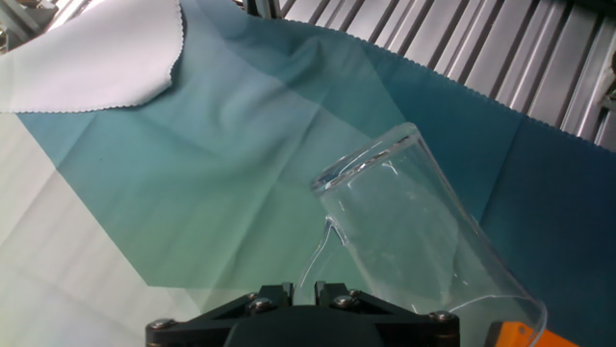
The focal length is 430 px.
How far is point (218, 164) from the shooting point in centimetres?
49.4

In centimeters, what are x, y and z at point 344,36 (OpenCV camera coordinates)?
(3.8, -15.5, 50.6)

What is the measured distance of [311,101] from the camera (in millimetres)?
516

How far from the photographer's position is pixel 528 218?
46.4cm

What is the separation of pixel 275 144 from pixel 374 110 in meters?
0.123

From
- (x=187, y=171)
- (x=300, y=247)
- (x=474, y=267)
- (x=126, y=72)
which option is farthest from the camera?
(x=126, y=72)

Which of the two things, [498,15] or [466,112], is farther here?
[498,15]

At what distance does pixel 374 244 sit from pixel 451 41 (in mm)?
278

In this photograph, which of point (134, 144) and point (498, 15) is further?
point (498, 15)

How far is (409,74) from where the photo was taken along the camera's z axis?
0.521m

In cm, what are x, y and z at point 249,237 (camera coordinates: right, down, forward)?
(-6.6, 7.3, 46.5)

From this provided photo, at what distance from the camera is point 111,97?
0.524 m

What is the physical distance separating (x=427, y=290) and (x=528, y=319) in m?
0.101

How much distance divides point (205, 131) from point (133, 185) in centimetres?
10.0

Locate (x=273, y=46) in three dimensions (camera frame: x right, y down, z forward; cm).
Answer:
(-4.5, -14.9, 52.9)

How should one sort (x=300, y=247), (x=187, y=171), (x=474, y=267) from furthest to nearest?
1. (x=187, y=171)
2. (x=300, y=247)
3. (x=474, y=267)

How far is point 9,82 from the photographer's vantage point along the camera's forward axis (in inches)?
20.95

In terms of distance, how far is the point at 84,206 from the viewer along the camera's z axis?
483mm

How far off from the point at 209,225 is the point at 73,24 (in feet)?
0.999

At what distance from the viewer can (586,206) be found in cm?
46.6

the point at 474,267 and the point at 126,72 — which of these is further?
the point at 126,72

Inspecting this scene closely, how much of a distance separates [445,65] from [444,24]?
5.9cm

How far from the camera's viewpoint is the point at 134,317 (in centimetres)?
44.2
